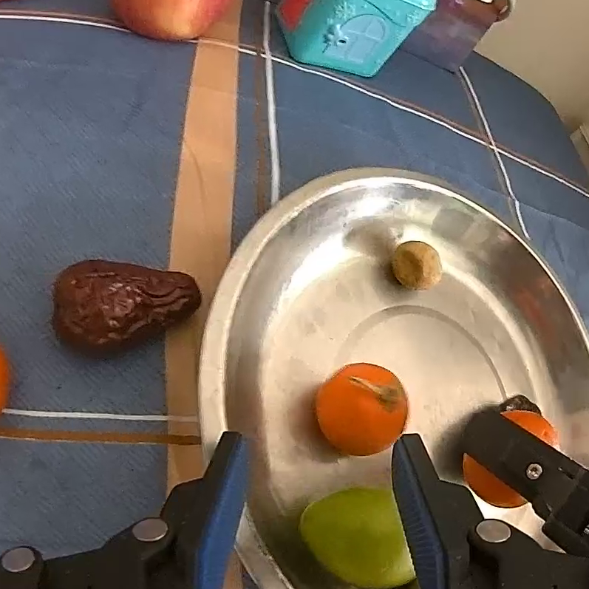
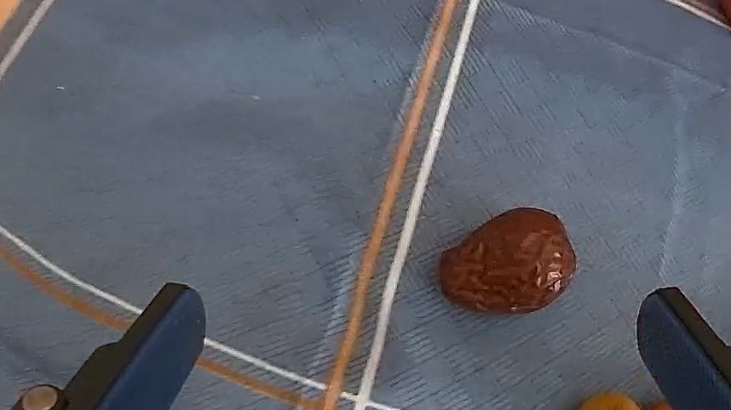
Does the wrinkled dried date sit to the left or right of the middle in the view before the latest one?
Left
